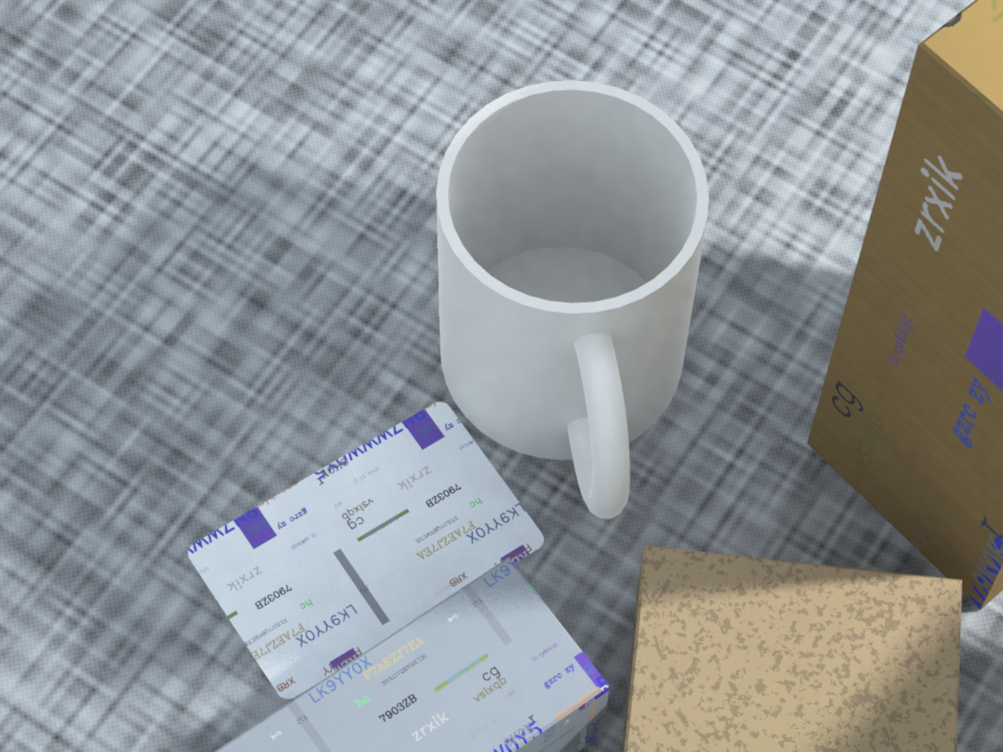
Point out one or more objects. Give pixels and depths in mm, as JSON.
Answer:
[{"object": "mug", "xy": [571, 236], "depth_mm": 721}]

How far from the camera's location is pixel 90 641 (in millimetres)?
673

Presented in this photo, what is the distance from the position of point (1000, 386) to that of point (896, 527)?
0.348 ft

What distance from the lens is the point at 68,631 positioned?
0.68 m

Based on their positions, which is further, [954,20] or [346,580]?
[346,580]

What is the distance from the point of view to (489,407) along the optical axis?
68.6 centimetres

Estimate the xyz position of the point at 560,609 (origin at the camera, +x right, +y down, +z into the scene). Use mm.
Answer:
(16, 64, 679)

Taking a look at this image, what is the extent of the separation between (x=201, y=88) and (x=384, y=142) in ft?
0.20

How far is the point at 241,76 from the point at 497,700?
233mm

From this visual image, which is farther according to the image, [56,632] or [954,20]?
[56,632]

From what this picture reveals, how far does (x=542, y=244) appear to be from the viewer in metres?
0.72

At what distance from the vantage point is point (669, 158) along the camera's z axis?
0.66 meters

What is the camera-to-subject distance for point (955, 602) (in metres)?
0.65

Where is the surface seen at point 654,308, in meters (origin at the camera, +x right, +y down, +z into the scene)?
(0.039, -0.017, 0.635)

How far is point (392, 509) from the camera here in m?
0.69

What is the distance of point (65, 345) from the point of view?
71.5 centimetres

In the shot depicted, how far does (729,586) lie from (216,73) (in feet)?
0.78

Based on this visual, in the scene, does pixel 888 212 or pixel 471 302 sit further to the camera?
pixel 471 302
